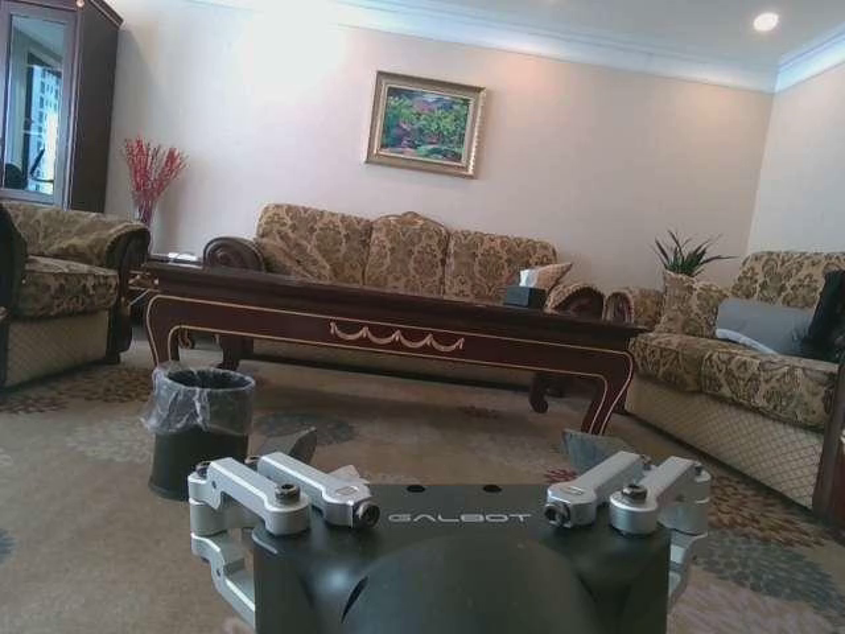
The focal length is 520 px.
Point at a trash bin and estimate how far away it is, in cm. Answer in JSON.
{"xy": [198, 415], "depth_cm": 113.2}
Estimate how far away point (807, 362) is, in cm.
168.0
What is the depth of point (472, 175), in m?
3.805
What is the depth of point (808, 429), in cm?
155.1
